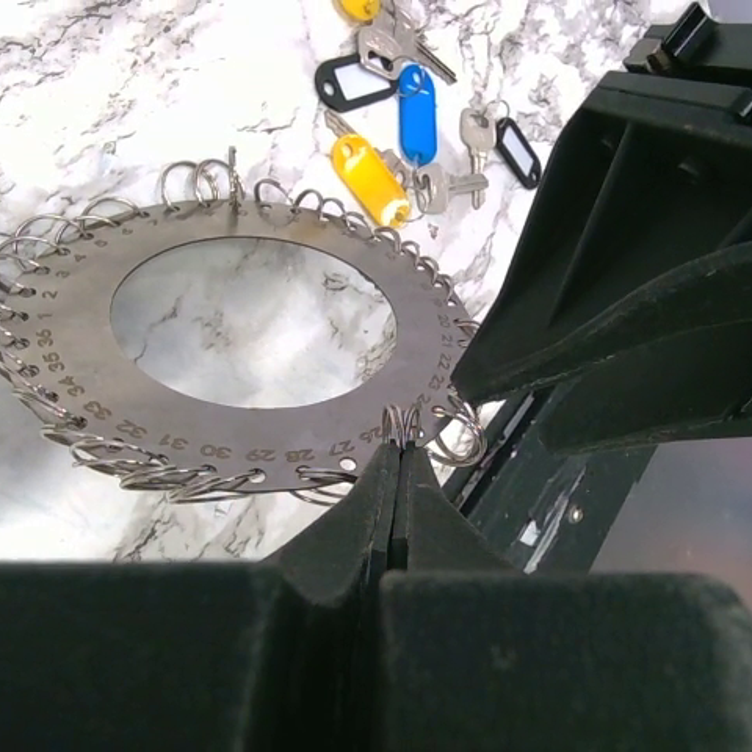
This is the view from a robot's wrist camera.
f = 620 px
Tell me the distance between the camera and the yellow tag located at (364,171). Use cm. A rough figure will do.
=> 28 centimeters
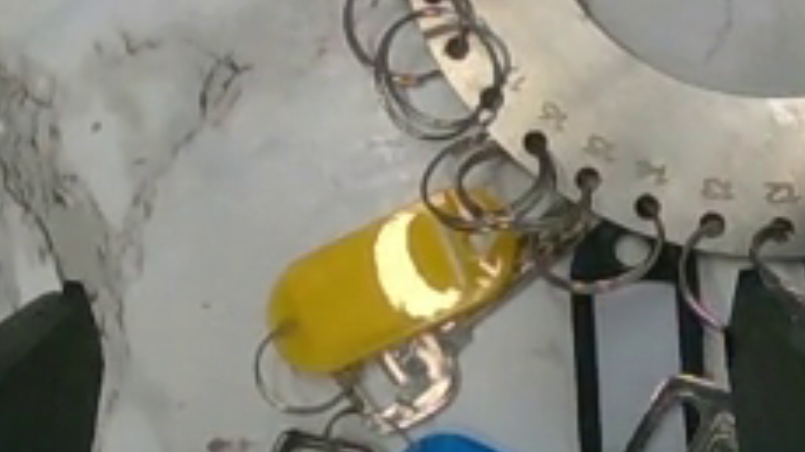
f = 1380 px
Tell me the distance between the camera and the yellow tag located at (404,275). Use cm. A rough figure will do.
=> 25 centimeters
